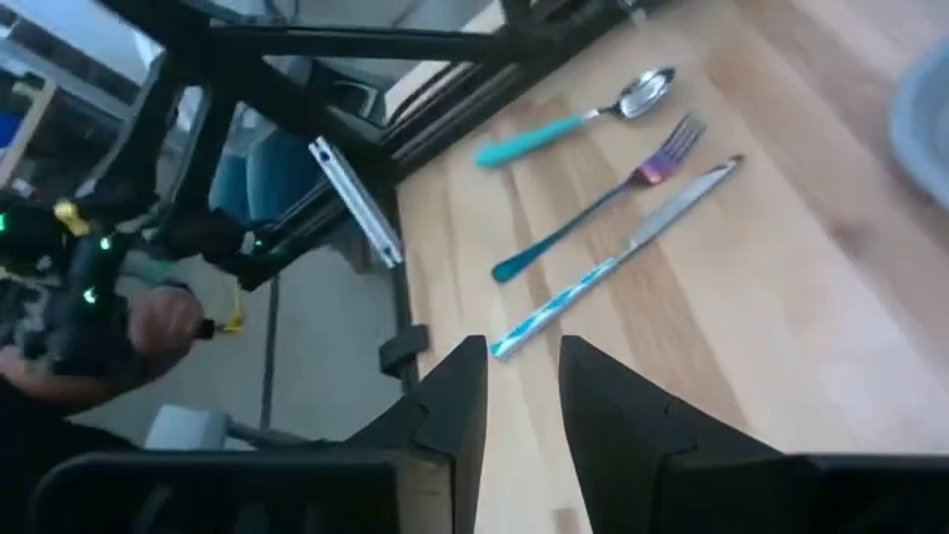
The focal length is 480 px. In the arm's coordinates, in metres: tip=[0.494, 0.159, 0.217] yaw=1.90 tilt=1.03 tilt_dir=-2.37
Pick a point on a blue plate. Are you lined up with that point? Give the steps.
Blue plate: at (921, 101)
Spot straight below the gripper: (727, 468)
Offset right in the image: about 0.145 m
Offset up in the image: about 0.169 m
Image right, in the arm's axes = (cos(yaw), sin(yaw)) = (cos(1.90), sin(1.90)) = (-0.323, 0.946)
Image up, in the arm's axes = (-sin(yaw), cos(yaw)) = (-0.946, -0.323)
Move = offset right * image right + offset up * image up = 0.145 * (-0.323, 0.946) + 0.169 * (-0.946, -0.323) = (-0.207, 0.083) m
Target = tip + move = (0.494, 0.159) + (-0.207, 0.083) = (0.287, 0.242) m
Distance to move = sqrt((-0.207)^2 + 0.083^2) = 0.223 m
Lined up (within 0.02 m)? 0.223 >= 0.02, so no
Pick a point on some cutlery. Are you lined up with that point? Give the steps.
Cutlery: at (663, 162)
Spot straight below the gripper: (727, 468)
Offset right in the image: about 0.009 m, ignoring height (the point only appears left of the landing spot because of the viewpoint)
Offset up in the image: about 0.214 m
Image right, in the arm's axes = (cos(yaw), sin(yaw)) = (cos(1.90), sin(1.90)) = (-0.323, 0.946)
Image up, in the arm's axes = (-sin(yaw), cos(yaw)) = (-0.946, -0.323)
Move = offset right * image right + offset up * image up = 0.009 * (-0.323, 0.946) + 0.214 * (-0.946, -0.323) = (-0.205, -0.061) m
Target = tip + move = (0.494, 0.159) + (-0.205, -0.061) = (0.289, 0.098) m
Distance to move = sqrt((-0.205)^2 + (-0.061)^2) = 0.214 m
Lined up (within 0.02 m)? 0.214 >= 0.02, so no
